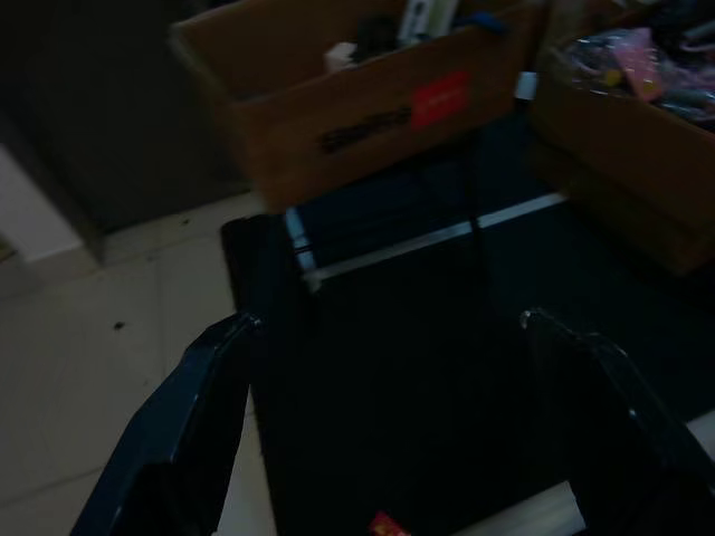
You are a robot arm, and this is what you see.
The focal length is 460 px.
camera-nearest of pixel (321, 184) and pixel (636, 58): Pixel (321, 184).
pixel (639, 198) observed depth: 35.8 in.
camera range to pixel (199, 426): 2.8 in.
pixel (250, 516) observed depth: 29.8 in.
pixel (535, 341) depth: 4.3 in.
pixel (199, 426) distance from pixel (636, 58): 39.4 in.
d(pixel (250, 516), pixel (639, 198)): 37.0 in.
